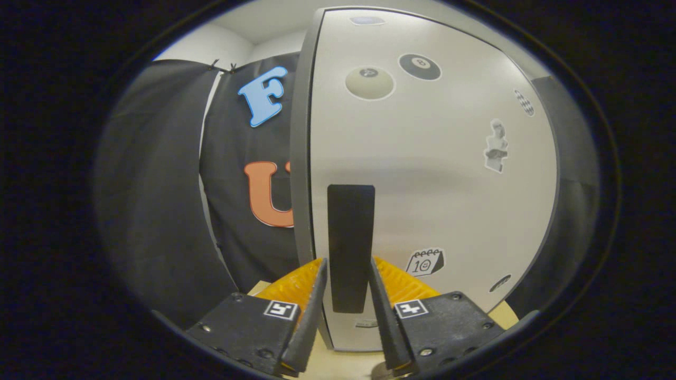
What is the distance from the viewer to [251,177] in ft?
1.966

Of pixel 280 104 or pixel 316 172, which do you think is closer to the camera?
pixel 316 172

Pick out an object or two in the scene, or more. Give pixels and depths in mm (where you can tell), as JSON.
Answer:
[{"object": "pale ball", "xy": [369, 82], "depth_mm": 141}, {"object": "black eight-ball", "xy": [419, 67]}, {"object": "light wooden counter", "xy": [344, 364]}, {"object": "calendar page", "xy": [425, 262], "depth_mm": 155}, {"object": "single dark upright handle", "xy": [350, 245]}]

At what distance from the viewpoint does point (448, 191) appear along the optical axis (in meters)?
0.142

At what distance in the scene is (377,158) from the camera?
5.65 inches

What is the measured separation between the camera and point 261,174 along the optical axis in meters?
0.593

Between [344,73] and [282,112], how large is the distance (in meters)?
0.548

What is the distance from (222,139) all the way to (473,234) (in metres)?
0.901

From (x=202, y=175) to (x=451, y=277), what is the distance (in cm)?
94.0

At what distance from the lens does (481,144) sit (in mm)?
128

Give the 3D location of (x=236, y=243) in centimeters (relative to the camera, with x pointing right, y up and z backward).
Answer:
(-48.6, -27.2, -63.4)

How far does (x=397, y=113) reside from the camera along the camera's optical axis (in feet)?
0.445

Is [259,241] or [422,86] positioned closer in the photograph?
[422,86]

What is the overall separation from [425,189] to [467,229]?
0.269 ft

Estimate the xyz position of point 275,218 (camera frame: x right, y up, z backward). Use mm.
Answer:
(-252, -117, -599)

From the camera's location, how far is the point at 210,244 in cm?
58.4

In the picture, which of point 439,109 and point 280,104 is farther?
point 280,104

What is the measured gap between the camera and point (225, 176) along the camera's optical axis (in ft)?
1.990
